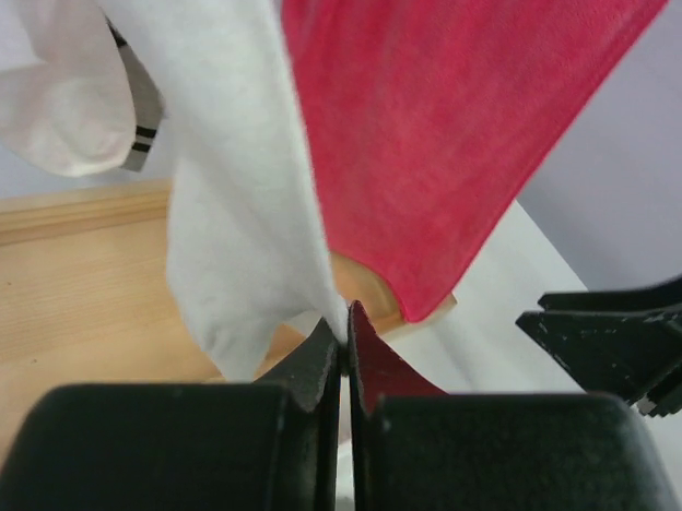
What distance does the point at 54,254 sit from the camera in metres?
0.416

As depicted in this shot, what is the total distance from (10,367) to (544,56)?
465mm

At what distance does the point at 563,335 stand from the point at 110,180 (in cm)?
48.1

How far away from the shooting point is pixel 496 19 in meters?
0.269

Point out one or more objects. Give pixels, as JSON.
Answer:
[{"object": "pale sock", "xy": [46, 103]}, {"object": "white sock", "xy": [237, 201]}]

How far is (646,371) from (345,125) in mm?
289

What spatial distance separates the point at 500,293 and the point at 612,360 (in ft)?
1.058

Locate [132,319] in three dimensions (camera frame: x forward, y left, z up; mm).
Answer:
(405, 197, -60)

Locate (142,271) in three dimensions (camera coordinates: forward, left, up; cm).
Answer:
(43.5, 20.1, -1.6)

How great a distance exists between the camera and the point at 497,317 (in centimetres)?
55.2

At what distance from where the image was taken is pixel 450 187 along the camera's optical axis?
361 millimetres

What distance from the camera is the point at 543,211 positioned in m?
0.734

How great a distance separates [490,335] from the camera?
530mm

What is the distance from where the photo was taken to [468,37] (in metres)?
0.284

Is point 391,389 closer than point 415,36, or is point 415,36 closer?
point 391,389

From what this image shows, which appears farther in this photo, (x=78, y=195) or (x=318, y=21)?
(x=78, y=195)

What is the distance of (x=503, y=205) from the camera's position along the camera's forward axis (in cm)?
33.6

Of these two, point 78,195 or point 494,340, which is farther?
point 494,340
